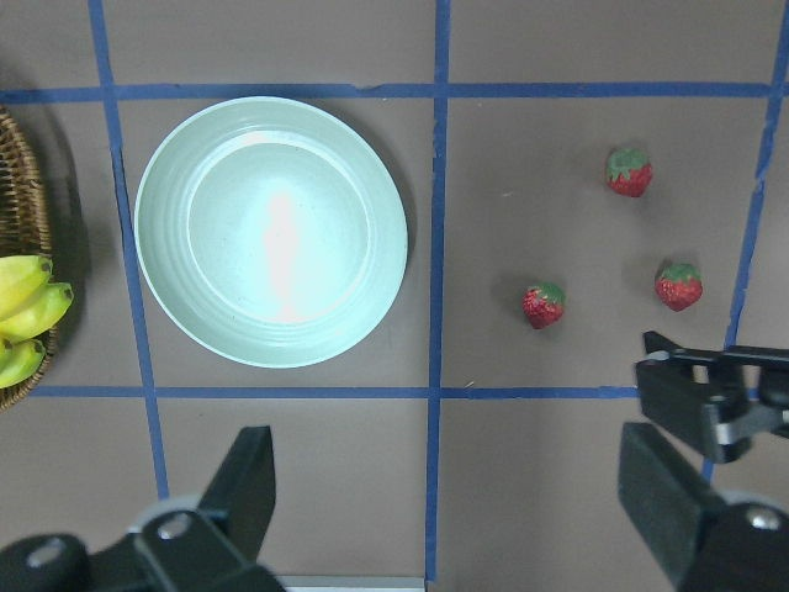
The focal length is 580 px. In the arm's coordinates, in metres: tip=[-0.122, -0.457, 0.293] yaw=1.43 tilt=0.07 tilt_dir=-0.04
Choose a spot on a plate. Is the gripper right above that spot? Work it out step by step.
Plate: pixel (273, 234)
Going straight down, the gripper lands at: (424, 238)
Gap right in the picture ≈ -0.115 m
Gap up in the picture ≈ 0.005 m
Picture right, in the arm's axes = (cos(yaw), sin(yaw)) = (cos(1.43), sin(1.43)) = (0.140, 0.990)
Picture up, in the arm's axes = (-sin(yaw), cos(yaw)) = (-0.990, 0.140)
Move = gap right × picture right + gap up × picture up = -0.115 × (0.140, 0.990) + 0.005 × (-0.990, 0.140) = (-0.021, -0.113) m
Goal = tip + move = (-0.122, -0.457) + (-0.021, -0.113) = (-0.143, -0.570) m
Distance to move = √((-0.021)² + (-0.113)²) = 0.115 m
Lined up (within 0.02 m)? 0.115 ≥ 0.02, so no
